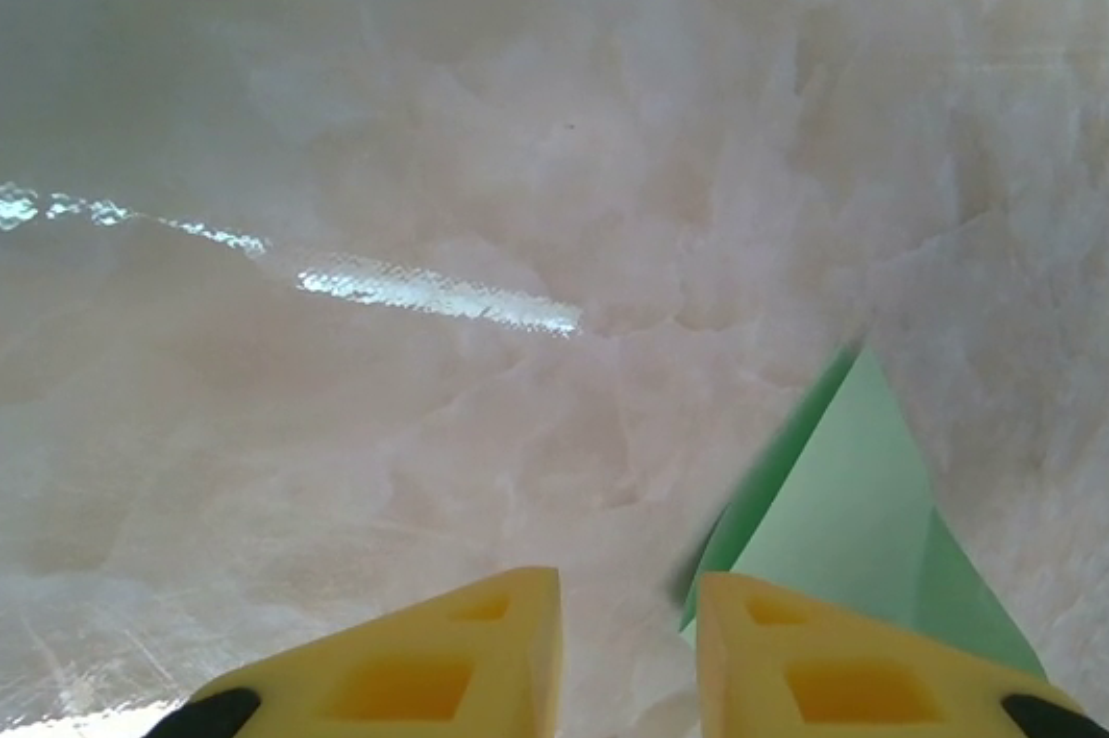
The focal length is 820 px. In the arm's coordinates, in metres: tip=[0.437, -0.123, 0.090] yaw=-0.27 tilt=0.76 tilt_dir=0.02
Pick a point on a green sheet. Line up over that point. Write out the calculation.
Green sheet: at (834, 520)
Going straight down, the gripper lands at: (355, 423)
Gap right in the picture ≈ 0.146 m
Gap up in the picture ≈ -0.070 m
Picture right, in the arm's axes = (cos(yaw), sin(yaw)) = (cos(-0.27), sin(-0.27)) = (0.964, -0.267)
Picture up, in the arm's axes = (-sin(yaw), cos(yaw)) = (0.267, 0.964)
Move = gap right × picture right + gap up × picture up = 0.146 × (0.964, -0.267) + (-0.070) × (0.267, 0.964) = (0.122, -0.106) m
Goal = tip + move = (0.437, -0.123) + (0.122, -0.106) = (0.559, -0.229) m
Length of the move = √(0.122² + (-0.106)²) = 0.162 m
Lined up before the move (within 0.02 m)? 0.162 ≥ 0.02, so no
